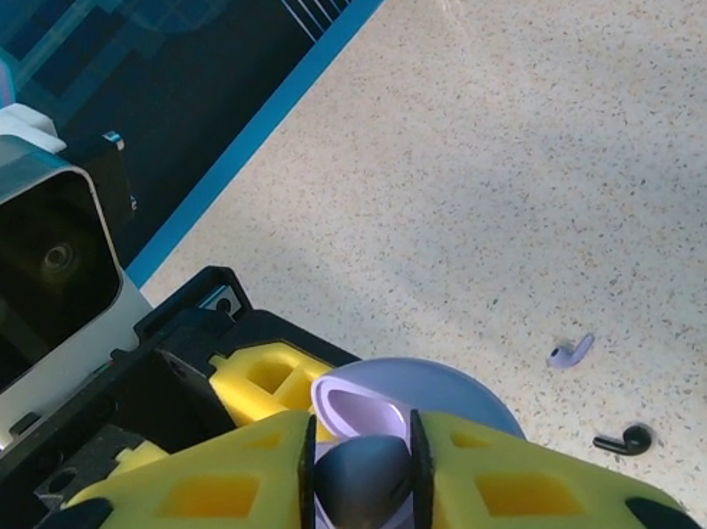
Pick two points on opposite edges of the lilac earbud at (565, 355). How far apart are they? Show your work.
Actual size ≈ 3.1 cm
Opposite edges: (548, 363), (590, 345)
Size in the image = √((590 − 548)² + (363 − 345)²) = 46 px
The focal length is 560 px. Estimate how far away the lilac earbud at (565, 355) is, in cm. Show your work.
Depth = focal length × actual size / size in the image = 560 × 3.1 / 46 = 37.7 cm
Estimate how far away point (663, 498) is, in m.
0.062
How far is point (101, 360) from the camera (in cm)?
15.0
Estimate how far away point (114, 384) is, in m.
0.139
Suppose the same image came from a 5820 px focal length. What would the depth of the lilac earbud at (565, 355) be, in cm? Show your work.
Depth = focal length × actual size / size in the image = 5820 × 3.1 / 46 = 392.2 cm
